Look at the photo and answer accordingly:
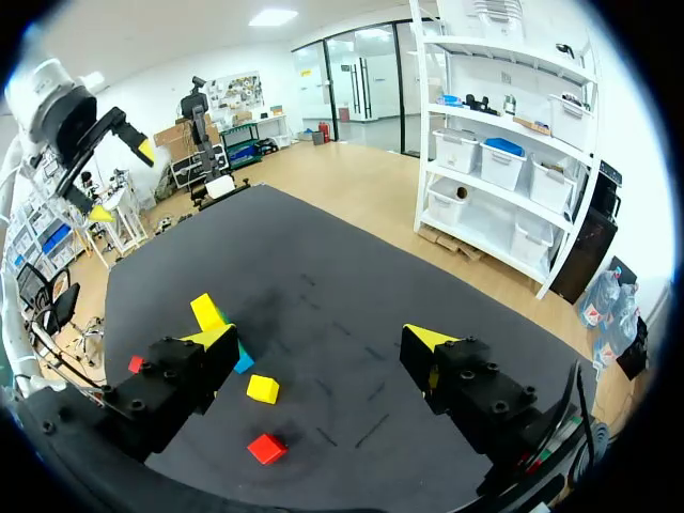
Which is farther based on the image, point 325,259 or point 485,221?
point 485,221

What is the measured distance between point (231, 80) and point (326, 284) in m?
4.174

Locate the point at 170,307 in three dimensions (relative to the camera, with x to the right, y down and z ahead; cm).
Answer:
(-33.6, 12.5, 38.7)

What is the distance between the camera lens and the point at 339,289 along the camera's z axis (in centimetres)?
39.5

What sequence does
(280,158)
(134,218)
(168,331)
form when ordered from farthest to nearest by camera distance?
(280,158), (134,218), (168,331)

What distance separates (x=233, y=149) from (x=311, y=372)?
156.62 inches

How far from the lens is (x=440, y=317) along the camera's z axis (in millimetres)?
318

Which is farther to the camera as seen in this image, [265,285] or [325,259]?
[325,259]

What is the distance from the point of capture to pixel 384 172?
2607 mm

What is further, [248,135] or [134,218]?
[248,135]

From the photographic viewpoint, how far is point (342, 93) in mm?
3264

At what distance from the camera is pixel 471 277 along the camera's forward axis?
124.3cm

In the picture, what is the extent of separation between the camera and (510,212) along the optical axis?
1298 mm

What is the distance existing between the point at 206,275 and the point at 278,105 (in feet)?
14.048

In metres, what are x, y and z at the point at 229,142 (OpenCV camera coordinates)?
(-1.769, -1.915, 3.469)

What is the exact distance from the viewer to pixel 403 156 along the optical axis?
3038 millimetres

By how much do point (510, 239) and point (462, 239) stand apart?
14.95 inches

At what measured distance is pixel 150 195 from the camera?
114.00 inches

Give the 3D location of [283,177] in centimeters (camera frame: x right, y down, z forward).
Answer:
(-57.6, -93.3, 282.5)

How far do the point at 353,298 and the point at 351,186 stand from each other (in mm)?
2176

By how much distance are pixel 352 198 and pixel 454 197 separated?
42.61 inches

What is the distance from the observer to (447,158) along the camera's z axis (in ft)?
3.876

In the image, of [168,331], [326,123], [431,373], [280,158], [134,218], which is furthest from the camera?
[326,123]
